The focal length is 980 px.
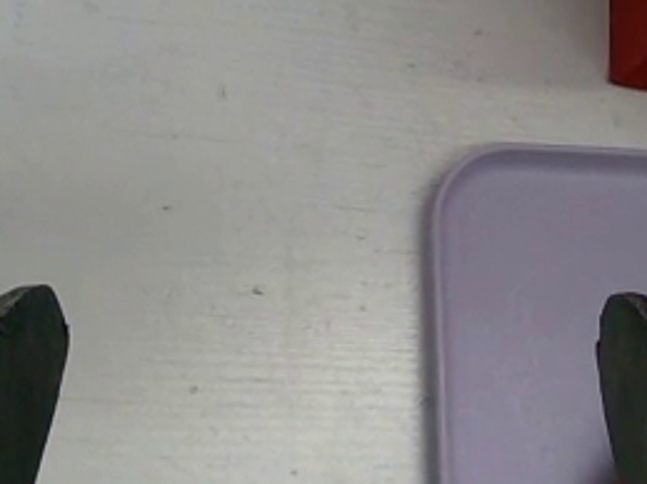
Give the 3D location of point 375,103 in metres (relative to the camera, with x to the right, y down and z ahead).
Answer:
(0.022, -0.057, 0.398)

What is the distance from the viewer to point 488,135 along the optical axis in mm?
401

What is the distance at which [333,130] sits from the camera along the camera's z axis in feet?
1.286

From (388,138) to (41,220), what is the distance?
0.138 metres

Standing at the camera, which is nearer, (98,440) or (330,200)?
(98,440)

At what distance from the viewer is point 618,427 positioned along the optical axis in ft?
0.452

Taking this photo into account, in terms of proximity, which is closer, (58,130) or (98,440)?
(98,440)

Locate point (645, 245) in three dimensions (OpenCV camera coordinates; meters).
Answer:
(0.132, 0.001, 0.396)

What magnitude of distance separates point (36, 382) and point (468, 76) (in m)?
0.297

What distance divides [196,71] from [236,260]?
0.079 metres

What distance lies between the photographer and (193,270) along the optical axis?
371 millimetres

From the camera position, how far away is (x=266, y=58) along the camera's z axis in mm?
396

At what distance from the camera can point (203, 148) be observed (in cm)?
38.3

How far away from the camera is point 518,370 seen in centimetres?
37.6

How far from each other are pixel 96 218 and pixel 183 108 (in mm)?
55

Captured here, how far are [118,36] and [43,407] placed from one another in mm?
268

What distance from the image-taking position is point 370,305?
377mm

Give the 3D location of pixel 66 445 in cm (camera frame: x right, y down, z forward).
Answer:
(-9.0, 7.1, 35.1)

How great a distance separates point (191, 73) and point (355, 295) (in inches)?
4.32

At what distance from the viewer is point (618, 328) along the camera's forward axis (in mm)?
137
